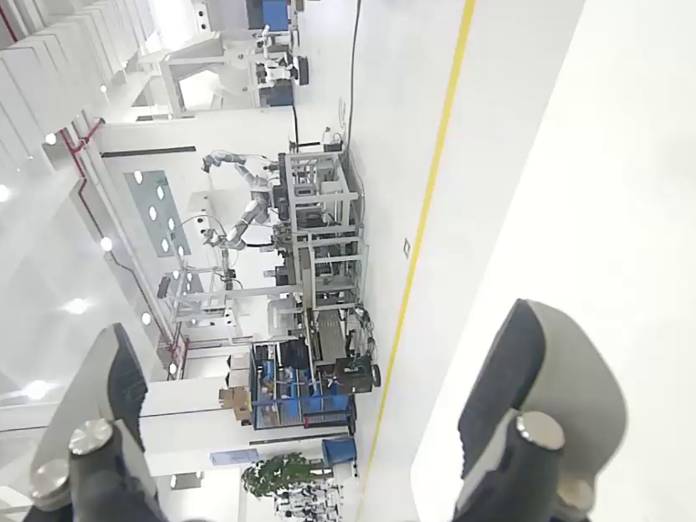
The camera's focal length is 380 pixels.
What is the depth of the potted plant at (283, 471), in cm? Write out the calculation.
Actual size ≈ 120.4 cm
Edges: (243, 486), (314, 460)
Size in pixels = √((314 - 243)² + (486 - 460)²) = 76 px
Distance = focal length · actual size / size in pixels = 380 · 120.4 / 76 = 602.0 cm
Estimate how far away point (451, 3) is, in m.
1.86
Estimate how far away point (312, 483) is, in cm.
641.1
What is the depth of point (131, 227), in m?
7.03
